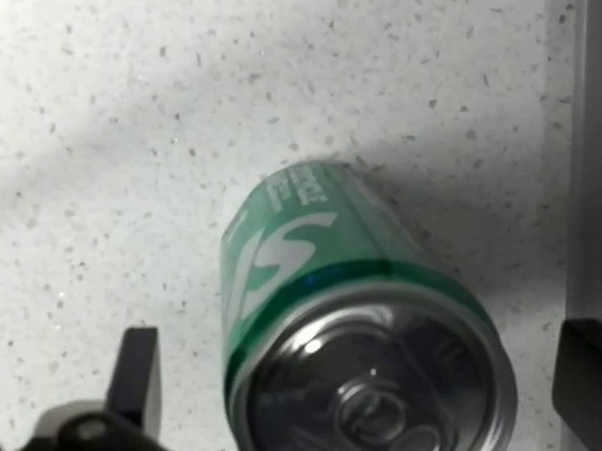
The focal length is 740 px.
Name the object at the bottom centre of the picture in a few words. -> A green drink can.
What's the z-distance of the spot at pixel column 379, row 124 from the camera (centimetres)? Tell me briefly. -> Looks like 23.7cm.
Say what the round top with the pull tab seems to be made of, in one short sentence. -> It seems to be made of shiny metal.
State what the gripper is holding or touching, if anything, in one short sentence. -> The gripper isn't holding or touching anything.
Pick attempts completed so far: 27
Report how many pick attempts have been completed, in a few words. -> 27 pick attempts
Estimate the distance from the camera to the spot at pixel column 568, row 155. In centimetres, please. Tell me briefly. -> Somewhere near 24.3cm.
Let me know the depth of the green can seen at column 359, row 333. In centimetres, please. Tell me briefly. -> 13.7cm.
